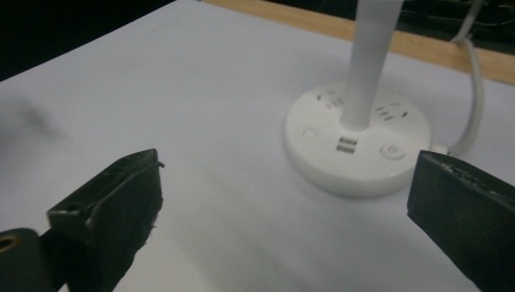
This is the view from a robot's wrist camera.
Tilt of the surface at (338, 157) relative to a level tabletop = 3°
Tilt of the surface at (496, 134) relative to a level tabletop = 0°
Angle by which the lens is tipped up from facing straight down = 41°
